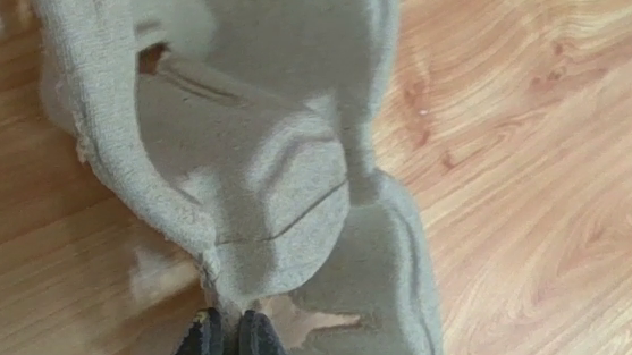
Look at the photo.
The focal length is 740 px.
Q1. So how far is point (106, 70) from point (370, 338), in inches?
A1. It comes to 4.0 inches.

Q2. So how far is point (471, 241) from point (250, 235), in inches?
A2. It comes to 7.0 inches.

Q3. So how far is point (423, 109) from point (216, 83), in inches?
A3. It comes to 4.6 inches.

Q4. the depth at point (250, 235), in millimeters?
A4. The camera is 149 millimeters from point (250, 235).

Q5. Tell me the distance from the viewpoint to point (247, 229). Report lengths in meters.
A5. About 0.149 meters.

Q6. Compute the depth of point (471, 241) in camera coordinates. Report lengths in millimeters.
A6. Estimated at 310 millimeters.

